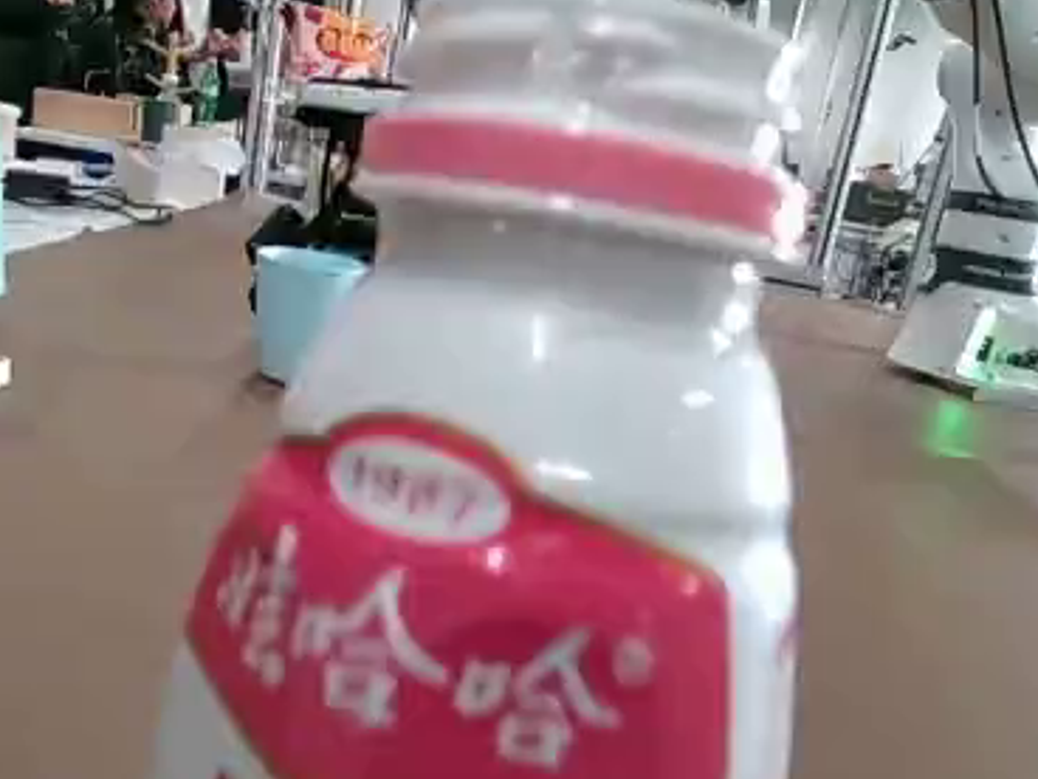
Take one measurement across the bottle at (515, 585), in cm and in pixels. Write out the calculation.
Physical size ≈ 4.8 cm
Opposite edges: (211, 542), (792, 625)
Size in the image = sqrt((792 - 211)^2 + (625 - 542)^2) = 587 px
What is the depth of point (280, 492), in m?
0.087
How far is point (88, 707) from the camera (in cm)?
33.7
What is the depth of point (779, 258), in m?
0.089
